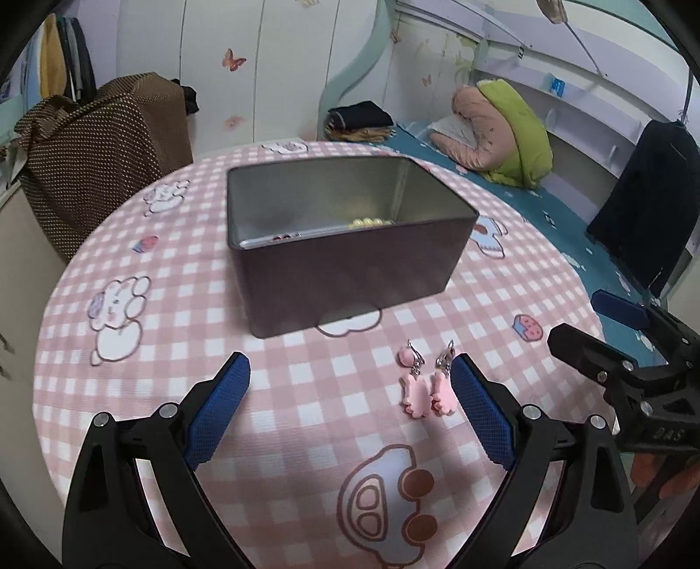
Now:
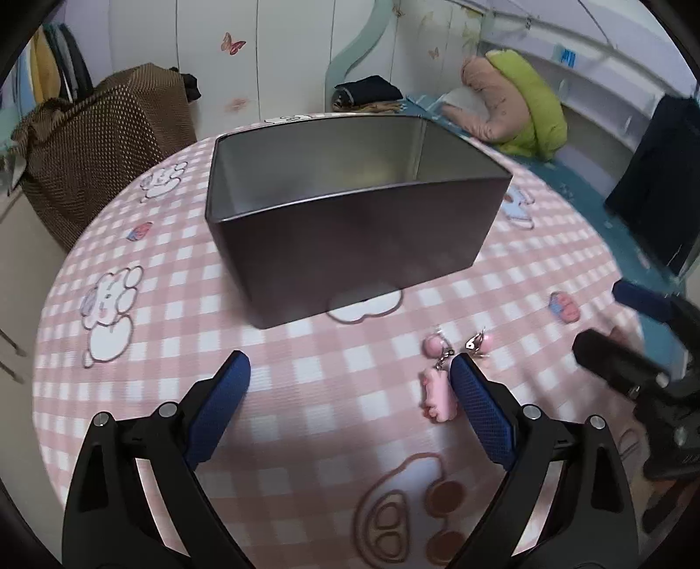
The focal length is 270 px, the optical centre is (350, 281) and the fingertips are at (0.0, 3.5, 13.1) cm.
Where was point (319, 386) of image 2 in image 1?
[310, 387]
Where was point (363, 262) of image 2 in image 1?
[350, 286]
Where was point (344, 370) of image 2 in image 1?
[331, 374]
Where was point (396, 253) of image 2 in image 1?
[378, 280]
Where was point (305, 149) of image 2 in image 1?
[304, 185]
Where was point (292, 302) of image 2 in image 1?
[289, 317]
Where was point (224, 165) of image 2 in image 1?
[234, 196]
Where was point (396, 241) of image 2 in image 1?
[378, 270]
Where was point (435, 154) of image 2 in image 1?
[416, 193]
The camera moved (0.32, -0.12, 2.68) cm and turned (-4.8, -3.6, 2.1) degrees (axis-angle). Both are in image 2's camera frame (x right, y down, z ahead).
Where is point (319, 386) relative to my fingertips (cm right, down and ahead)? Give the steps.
In image 1: (310, 387)
Lens distortion: too large to triangulate
Estimated depth ~ 11.2 cm
Right of the camera ~ -1.4 cm
Down from the camera ~ 4.6 cm
Offset = (right, down, depth) - fingertips = (-1.4, 4.6, 11.2) - (0.0, 3.5, 13.1) = (-1.4, 1.1, -1.9) cm
Would the fingertips close on that exact spot? yes
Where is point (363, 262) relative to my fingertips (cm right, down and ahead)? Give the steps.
In image 1: (350, 286)
Lens distortion: small
Corrected for the turn = (350, 286) rotated by (4.8, 3.6, -2.1) degrees = (367, 263)
Parallax in x = 367 - 363 = 4 px, too small to triangulate
Estimated depth ~ 11.9 cm
Right of the camera = (x - centre x) * depth / focal length = (363 - 350) * 11.9 / 270 = 0.6 cm
Down from the camera = (y - centre y) * depth / focal length = (262 - 281) * 11.9 / 270 = -0.8 cm
Offset = (right, down, depth) - fingertips = (0.6, -0.8, 11.9) - (0.0, 3.5, 13.1) = (0.6, -4.3, -1.2) cm
Would the fingertips close on that exact spot? no
